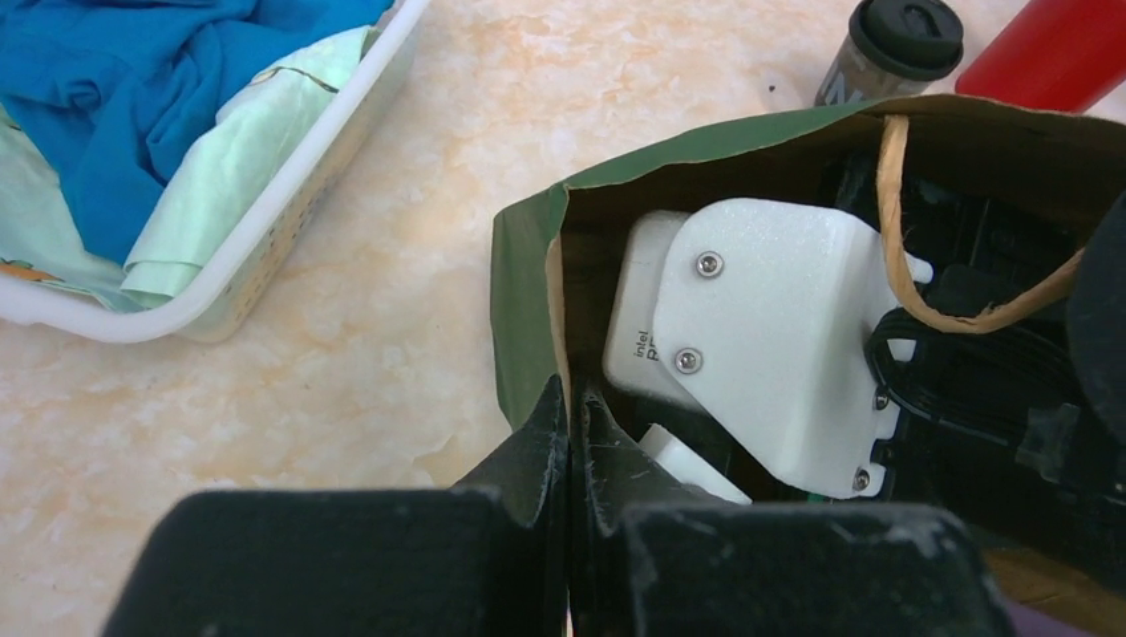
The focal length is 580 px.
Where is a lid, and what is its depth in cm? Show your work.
Pixel: (904, 32)
Opposite edges: (853, 40), (962, 40)
Size in pixels = 962 - 853 = 109 px
Real size ≈ 7.7 cm
Distance = focal length · real size / size in pixels = 580 · 7.7 / 109 = 41.0 cm
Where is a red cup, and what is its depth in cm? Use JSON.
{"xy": [1049, 67], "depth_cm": 49.0}
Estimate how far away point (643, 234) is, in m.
0.132
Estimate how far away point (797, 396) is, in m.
0.112
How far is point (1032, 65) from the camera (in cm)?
49.9
